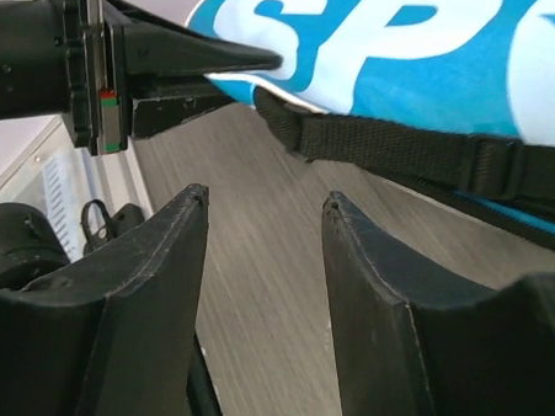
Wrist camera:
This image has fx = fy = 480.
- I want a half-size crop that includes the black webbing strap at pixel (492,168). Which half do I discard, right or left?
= left
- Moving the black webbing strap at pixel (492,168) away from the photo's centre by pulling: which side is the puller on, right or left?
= right
